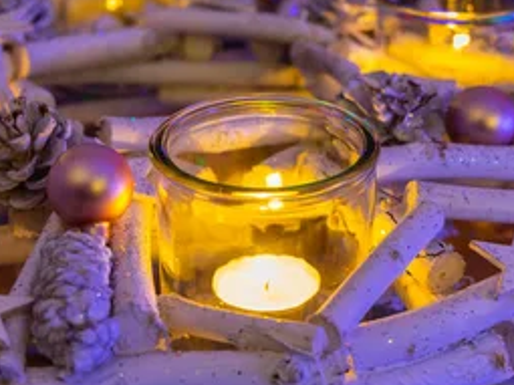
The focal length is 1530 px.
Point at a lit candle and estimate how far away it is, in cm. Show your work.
Location: (267, 283)
Opposite edges: (214, 285), (321, 279)
Span in pixels = √((321 - 214)² + (285 - 279)²) = 107 px
Real span ≈ 4.0 cm
Distance = focal length · real span / span in pixels = 1530 · 4.0 / 107 = 57.2 cm
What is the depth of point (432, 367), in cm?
53.5
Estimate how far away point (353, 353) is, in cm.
52.5
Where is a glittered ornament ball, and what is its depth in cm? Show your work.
Location: (89, 184)
Opposite edges: (51, 204), (127, 166)
Span in pixels = √((127 - 51)² + (204 - 166)²) = 85 px
Real span ≈ 3.2 cm
Distance = focal length · real span / span in pixels = 1530 · 3.2 / 85 = 57.6 cm
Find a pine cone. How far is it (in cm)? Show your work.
Location: (75, 301)
Opposite edges: (75, 230), (75, 373)
Span in pixels = 373 - 230 = 143 px
Real span ≈ 4.8 cm
Distance = focal length · real span / span in pixels = 1530 · 4.8 / 143 = 51.4 cm
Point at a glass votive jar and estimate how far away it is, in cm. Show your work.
Location: (263, 202)
Opposite edges: (160, 267), (371, 134)
Span in pixels = √((371 - 160)² + (267 - 134)²) = 249 px
Real span ≈ 9.3 cm
Distance = focal length · real span / span in pixels = 1530 · 9.3 / 249 = 57.1 cm
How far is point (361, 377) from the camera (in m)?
0.524
